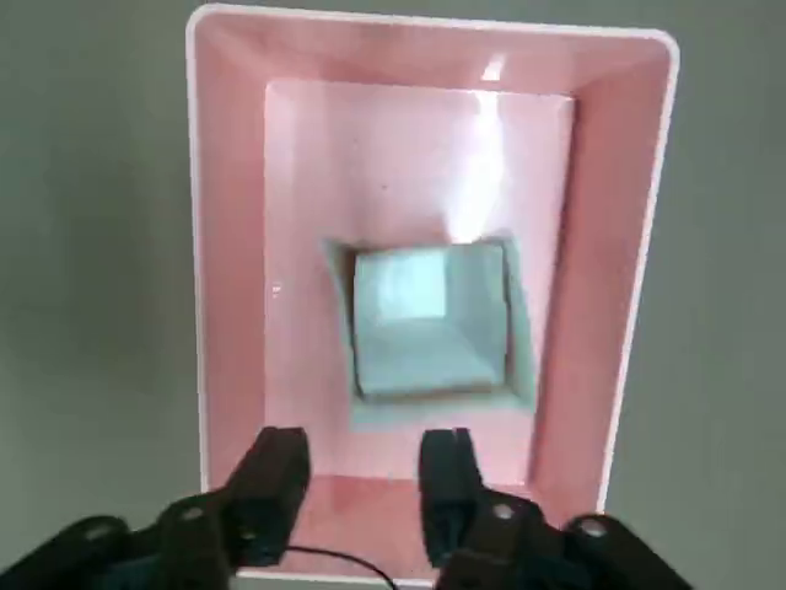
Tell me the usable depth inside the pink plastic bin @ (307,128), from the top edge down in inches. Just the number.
3.9

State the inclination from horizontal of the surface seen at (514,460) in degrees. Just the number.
0

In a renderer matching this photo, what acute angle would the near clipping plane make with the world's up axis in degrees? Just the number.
79

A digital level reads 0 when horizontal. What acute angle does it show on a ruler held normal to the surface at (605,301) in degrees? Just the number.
4

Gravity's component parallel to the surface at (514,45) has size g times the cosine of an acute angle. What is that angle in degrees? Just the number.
3

